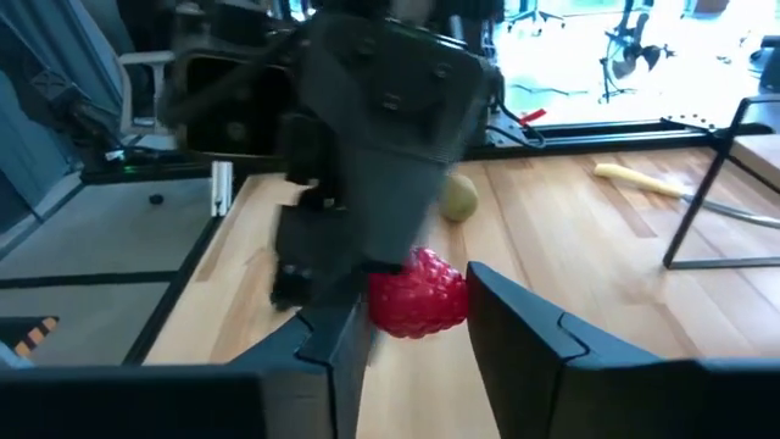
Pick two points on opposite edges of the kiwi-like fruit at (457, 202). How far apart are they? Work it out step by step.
Physical size ~ 5.8 cm
Endpoints: (451, 221), (467, 176)
Apparent size = sqrt((467 - 451)**2 + (221 - 176)**2) = 48 px
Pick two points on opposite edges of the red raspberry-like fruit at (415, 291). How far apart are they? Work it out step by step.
Physical size ~ 1.9 cm
Endpoints: (407, 264), (428, 334)
Apparent size = sqrt((428 - 407)**2 + (334 - 264)**2) = 73 px
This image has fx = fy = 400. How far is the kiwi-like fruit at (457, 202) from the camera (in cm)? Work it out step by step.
Depth = focal length * physical size / apparent size = 400 * 5.8 / 48 = 48.3 cm
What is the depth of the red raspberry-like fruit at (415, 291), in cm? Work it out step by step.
Depth = focal length * physical size / apparent size = 400 * 1.9 / 73 = 10.4 cm
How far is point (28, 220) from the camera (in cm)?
212.1
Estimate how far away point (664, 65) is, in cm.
290.1
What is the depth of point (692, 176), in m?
0.544
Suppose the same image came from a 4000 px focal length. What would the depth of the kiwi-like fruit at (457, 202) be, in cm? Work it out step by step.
Depth = focal length * physical size / apparent size = 4000 * 5.8 / 48 = 483.3 cm
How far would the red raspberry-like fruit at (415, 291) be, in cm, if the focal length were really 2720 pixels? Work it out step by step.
Depth = focal length * physical size / apparent size = 2720 * 1.9 / 73 = 70.8 cm
